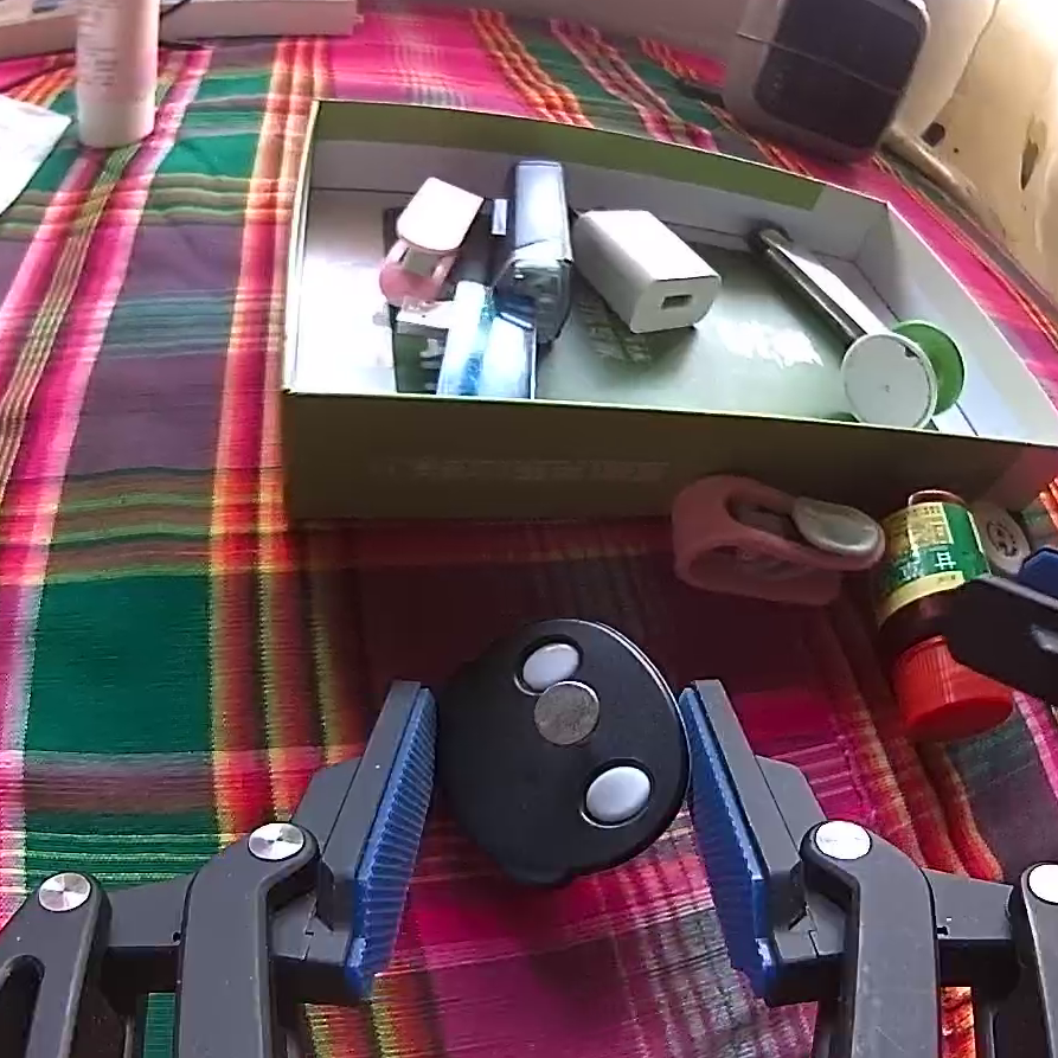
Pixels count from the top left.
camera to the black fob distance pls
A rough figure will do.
4 inches
